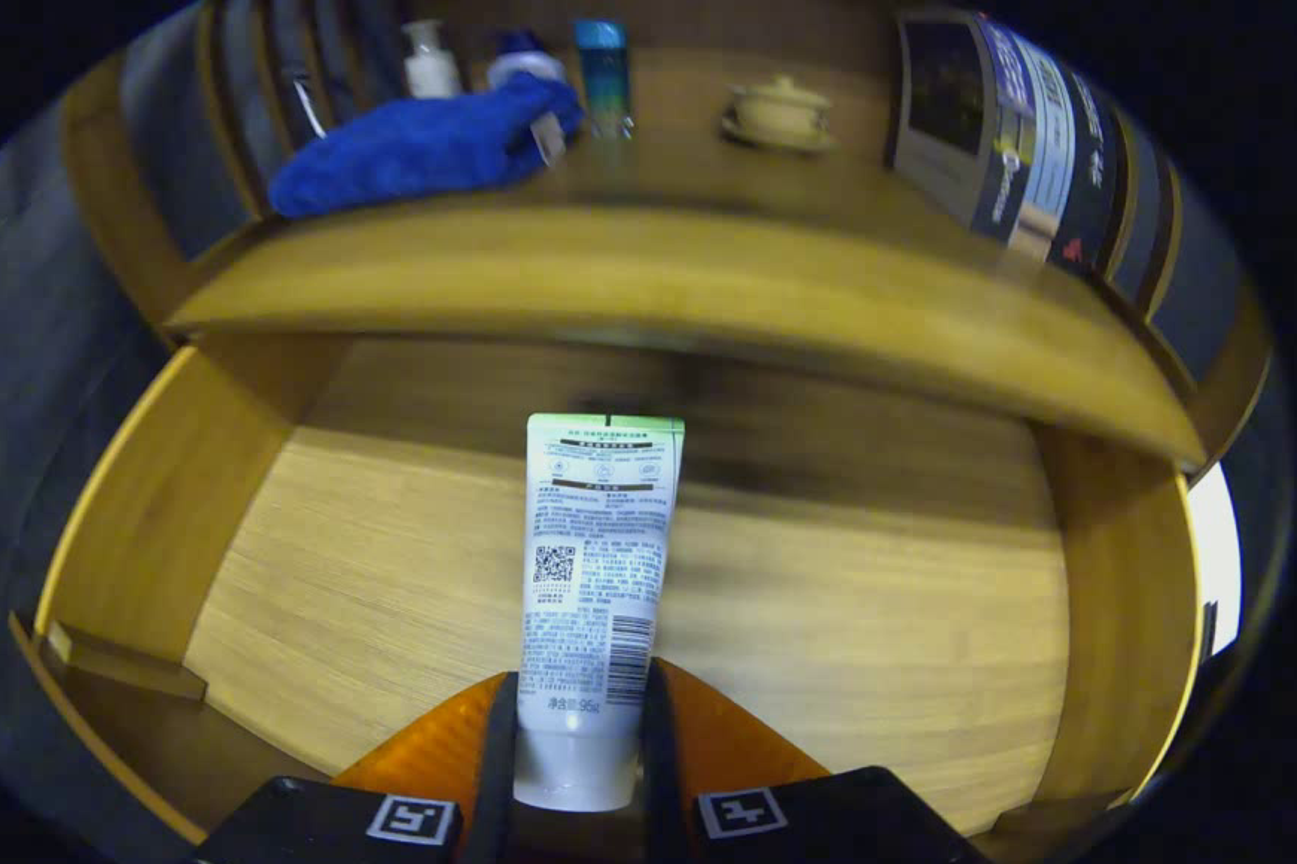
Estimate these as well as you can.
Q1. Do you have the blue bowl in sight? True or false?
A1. False

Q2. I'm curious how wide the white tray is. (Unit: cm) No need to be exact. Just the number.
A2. Not in view

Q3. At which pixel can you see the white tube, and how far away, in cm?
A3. <597, 586>, 13 centimetres

